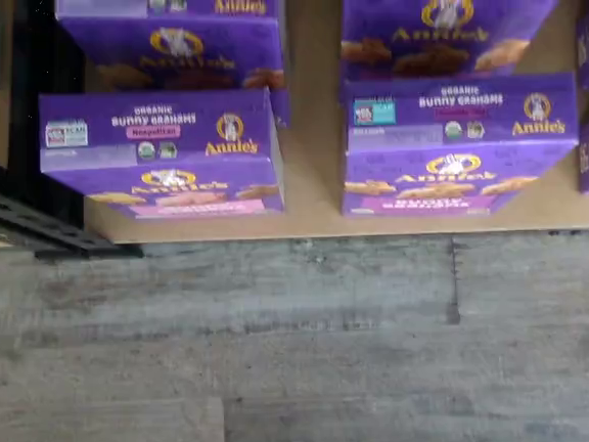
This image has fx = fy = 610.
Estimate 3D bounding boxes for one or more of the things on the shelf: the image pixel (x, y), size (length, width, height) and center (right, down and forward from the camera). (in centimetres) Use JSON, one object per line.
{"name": "purple cracker box", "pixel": [161, 155], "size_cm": [13.9, 4.9, 20.3], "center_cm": [-7.6, -3.6, 47.4]}
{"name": "purple cracker box", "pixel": [421, 146], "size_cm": [13.5, 5.4, 20.1], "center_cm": [10.5, -4.2, 46.7]}

